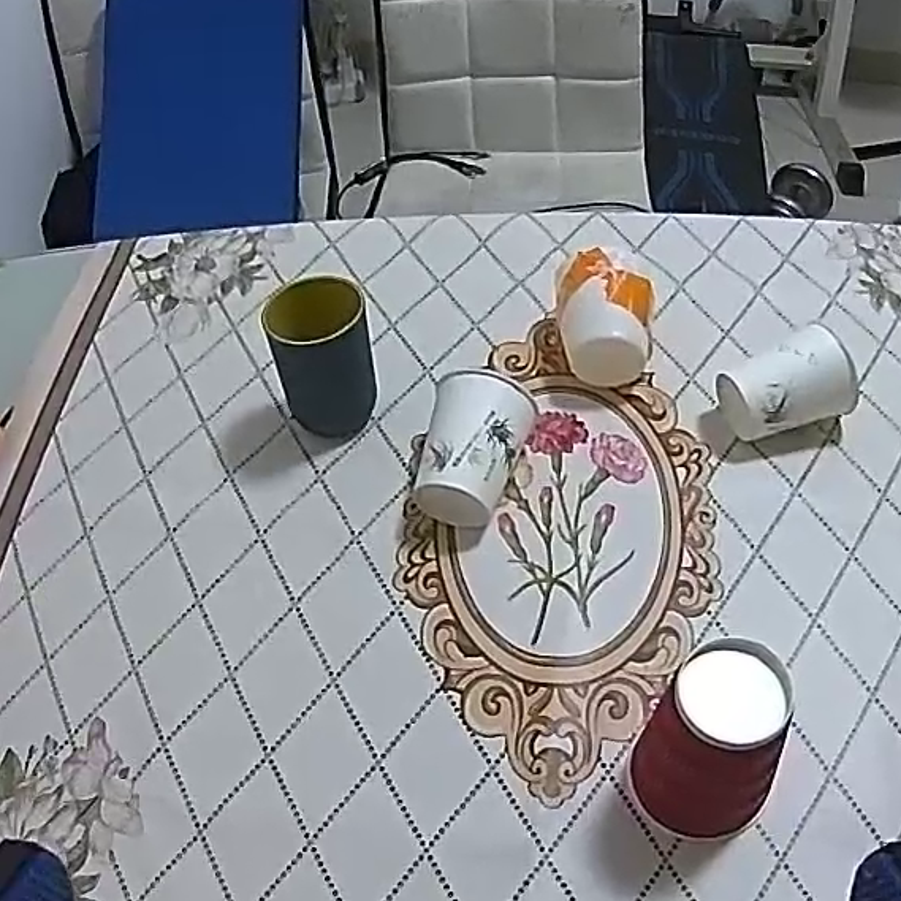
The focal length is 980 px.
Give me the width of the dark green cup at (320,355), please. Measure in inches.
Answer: 3
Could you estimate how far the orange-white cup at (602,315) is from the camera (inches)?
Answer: 27
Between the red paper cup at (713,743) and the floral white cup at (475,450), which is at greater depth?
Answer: floral white cup
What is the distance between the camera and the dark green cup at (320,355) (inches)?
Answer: 25
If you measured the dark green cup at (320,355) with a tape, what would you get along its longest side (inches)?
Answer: 5
